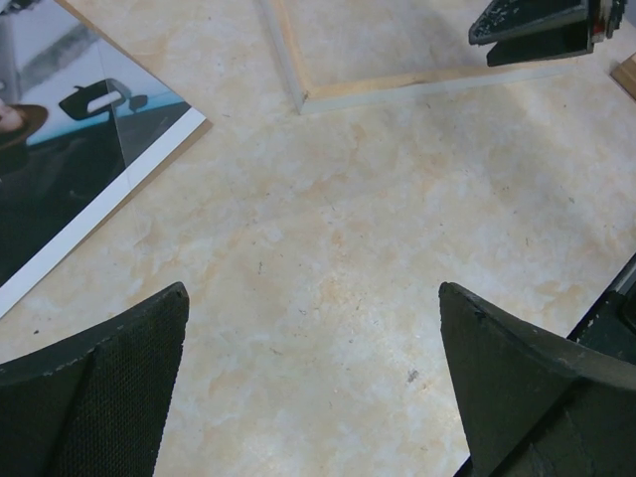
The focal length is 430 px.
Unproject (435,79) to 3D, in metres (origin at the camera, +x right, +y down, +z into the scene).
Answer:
(0.120, -0.163, 0.437)

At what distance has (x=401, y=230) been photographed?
399 millimetres

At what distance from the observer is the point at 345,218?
39.0 cm

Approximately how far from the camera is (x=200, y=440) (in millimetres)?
312

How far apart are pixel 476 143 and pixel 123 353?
16.82 inches

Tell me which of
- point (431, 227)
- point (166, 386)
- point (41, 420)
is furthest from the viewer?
point (431, 227)

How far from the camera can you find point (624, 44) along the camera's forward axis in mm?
549

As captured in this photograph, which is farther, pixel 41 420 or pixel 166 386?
pixel 166 386

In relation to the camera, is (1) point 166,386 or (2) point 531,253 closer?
(1) point 166,386

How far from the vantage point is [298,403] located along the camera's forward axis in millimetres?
335

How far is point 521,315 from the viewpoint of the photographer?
0.400 m

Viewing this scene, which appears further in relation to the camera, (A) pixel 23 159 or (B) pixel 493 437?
(A) pixel 23 159

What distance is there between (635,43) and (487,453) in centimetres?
65.6

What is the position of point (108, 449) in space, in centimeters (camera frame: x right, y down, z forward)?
(-4.4, 4.5, 9.0)

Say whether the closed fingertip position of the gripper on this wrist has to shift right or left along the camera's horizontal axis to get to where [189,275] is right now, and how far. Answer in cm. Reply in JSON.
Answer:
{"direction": "left", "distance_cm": 10.2}

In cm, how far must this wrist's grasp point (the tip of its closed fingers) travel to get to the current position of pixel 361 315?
22.6

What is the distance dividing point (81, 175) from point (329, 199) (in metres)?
0.208

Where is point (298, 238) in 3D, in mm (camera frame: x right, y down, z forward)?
(-17, 0, 374)

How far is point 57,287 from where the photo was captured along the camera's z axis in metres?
0.321

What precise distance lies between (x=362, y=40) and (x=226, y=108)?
17.1cm

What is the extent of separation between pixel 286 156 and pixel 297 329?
0.157m

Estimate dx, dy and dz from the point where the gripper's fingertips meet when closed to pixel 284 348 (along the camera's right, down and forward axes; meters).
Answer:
(-0.025, 0.069, 0.196)

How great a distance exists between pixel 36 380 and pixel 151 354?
0.149 feet

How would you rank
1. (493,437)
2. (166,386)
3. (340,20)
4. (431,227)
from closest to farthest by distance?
(493,437), (166,386), (431,227), (340,20)

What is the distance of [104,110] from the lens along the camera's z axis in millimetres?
365

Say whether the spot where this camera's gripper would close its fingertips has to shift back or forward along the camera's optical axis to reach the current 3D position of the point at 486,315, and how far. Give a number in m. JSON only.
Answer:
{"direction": "back", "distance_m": 0.038}

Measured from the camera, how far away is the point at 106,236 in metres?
0.340
